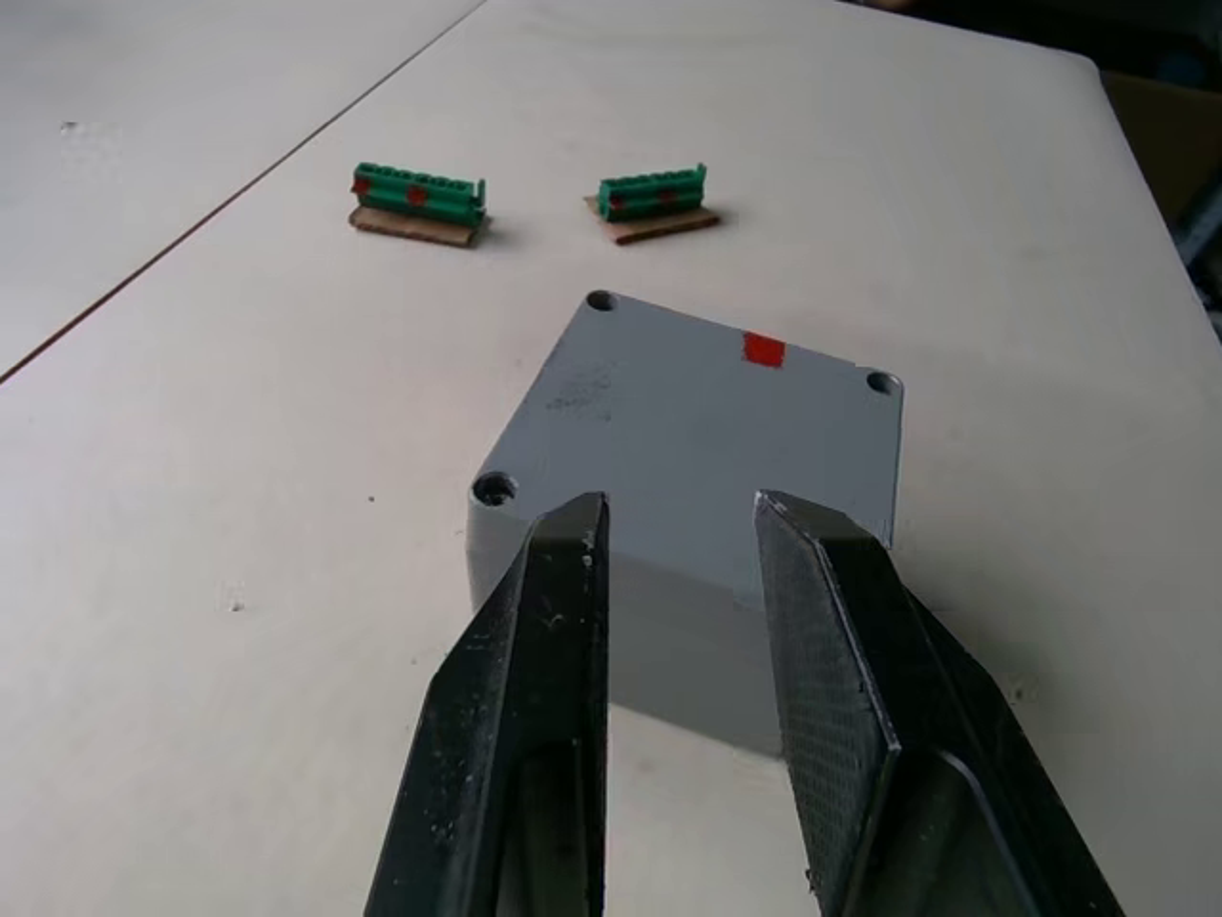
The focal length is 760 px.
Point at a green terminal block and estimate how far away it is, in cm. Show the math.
Location: (379, 186)
Opposite edges: (354, 185), (484, 204)
Size in pixels = √((484 − 354)² + (204 − 185)²) = 131 px
True size ≈ 4.7 cm
Distance from the camera = focal length × true size / size in pixels = 760 × 4.7 / 131 = 27.3 cm
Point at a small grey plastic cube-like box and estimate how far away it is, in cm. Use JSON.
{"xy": [659, 409], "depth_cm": 15.2}
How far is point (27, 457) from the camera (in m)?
0.193
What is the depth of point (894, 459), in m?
0.149
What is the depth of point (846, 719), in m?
0.065
